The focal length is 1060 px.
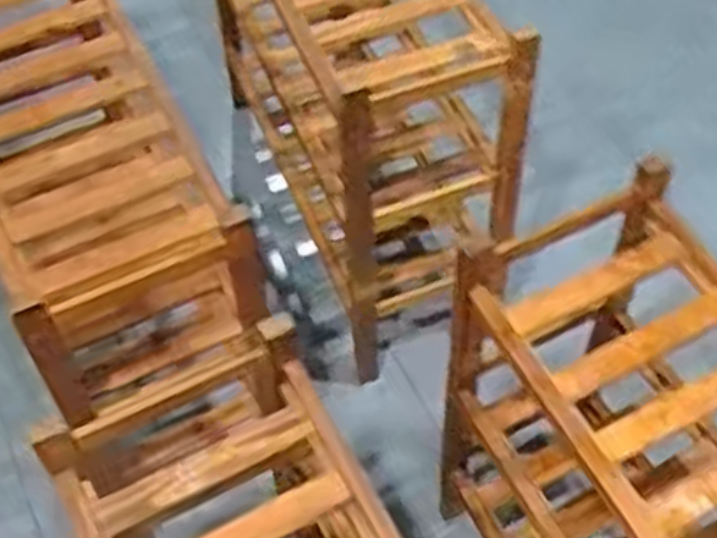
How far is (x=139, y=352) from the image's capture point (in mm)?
1488

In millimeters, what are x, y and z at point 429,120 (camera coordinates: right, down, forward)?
(111, -234, 1651)

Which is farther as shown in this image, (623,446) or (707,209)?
(707,209)

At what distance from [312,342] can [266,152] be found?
1.641ft

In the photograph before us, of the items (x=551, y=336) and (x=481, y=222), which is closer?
(x=551, y=336)

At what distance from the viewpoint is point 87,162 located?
140.5 centimetres

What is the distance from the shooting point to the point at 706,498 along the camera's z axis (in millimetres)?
1024

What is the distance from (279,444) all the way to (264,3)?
1.062m

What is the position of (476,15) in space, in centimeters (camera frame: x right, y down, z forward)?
(17.2, -36.9, 151.3)

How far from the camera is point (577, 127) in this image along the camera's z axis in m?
2.384

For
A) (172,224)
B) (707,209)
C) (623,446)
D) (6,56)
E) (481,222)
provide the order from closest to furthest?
(623,446) → (172,224) → (6,56) → (481,222) → (707,209)

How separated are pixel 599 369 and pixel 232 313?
53.1cm

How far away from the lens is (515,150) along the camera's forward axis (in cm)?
155.0

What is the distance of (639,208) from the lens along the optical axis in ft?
4.040

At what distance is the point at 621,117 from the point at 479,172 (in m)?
0.955

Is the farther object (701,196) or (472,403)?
(701,196)

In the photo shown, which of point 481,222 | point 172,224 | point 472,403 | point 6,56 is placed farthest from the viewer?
point 481,222

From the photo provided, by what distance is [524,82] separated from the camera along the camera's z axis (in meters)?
1.394

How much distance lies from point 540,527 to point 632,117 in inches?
51.58

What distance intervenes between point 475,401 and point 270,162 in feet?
3.396

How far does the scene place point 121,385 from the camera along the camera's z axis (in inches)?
55.77

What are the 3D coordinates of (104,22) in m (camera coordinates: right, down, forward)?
(-0.363, -0.353, 1.505)

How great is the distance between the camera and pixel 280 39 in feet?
6.108
